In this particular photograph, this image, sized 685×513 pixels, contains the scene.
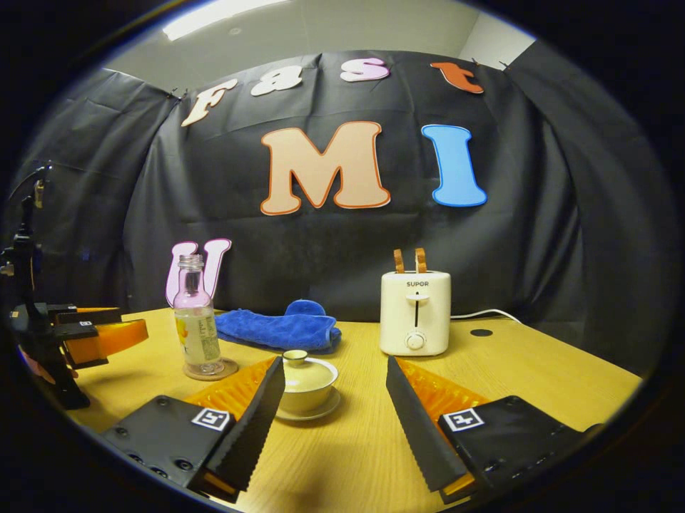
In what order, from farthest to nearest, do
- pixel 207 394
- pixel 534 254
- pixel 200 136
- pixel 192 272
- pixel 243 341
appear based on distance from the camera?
pixel 200 136
pixel 534 254
pixel 243 341
pixel 192 272
pixel 207 394

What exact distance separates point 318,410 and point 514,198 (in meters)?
0.71

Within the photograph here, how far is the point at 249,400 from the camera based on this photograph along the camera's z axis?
8.1cm

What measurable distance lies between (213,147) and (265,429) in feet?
3.30

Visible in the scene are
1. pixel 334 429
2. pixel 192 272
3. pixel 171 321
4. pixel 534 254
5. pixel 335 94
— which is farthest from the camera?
pixel 335 94

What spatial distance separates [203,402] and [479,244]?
0.66 m

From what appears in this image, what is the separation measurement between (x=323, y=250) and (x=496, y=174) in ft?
1.94

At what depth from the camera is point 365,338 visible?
1.676 feet

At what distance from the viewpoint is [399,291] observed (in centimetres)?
37.6

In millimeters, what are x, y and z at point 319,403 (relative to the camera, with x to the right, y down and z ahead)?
(-24, 172, 191)

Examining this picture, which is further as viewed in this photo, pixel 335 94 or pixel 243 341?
pixel 335 94

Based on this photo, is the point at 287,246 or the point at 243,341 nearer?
the point at 243,341

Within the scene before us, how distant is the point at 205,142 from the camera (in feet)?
2.42

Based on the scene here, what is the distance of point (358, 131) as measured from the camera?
0.63 metres

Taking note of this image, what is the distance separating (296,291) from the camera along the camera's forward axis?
2.300 ft

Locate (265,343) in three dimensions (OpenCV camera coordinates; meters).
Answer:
(-0.149, 0.192, 0.400)

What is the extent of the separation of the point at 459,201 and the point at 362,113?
1.494ft

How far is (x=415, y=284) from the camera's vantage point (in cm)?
36.3

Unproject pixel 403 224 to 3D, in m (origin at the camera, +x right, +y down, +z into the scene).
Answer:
(0.169, -0.103, 0.615)

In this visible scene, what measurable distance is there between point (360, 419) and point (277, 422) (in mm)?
90

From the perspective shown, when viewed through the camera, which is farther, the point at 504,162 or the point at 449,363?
the point at 504,162

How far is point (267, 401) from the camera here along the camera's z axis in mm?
91

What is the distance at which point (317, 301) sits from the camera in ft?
2.27
